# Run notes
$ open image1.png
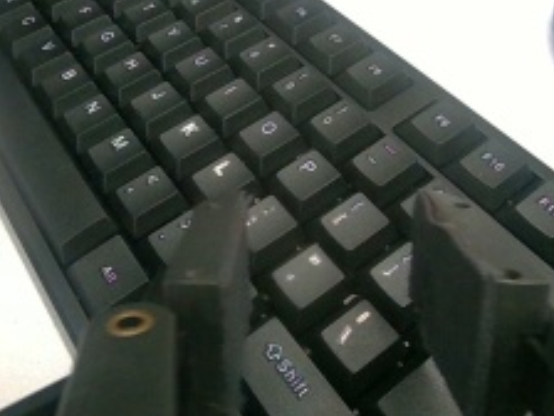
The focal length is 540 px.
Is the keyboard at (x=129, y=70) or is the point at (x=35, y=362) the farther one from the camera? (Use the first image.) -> the keyboard at (x=129, y=70)
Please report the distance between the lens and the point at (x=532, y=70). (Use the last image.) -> 19.5 cm
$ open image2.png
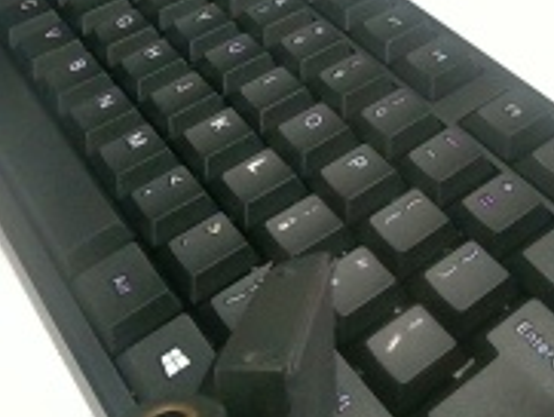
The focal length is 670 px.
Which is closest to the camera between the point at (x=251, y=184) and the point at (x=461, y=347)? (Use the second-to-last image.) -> the point at (x=461, y=347)
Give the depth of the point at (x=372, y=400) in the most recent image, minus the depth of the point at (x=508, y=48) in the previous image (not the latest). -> -8.3 cm
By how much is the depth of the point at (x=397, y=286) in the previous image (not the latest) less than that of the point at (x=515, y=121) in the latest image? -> 3.1 cm
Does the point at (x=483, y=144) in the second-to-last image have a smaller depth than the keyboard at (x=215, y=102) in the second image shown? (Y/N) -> Y
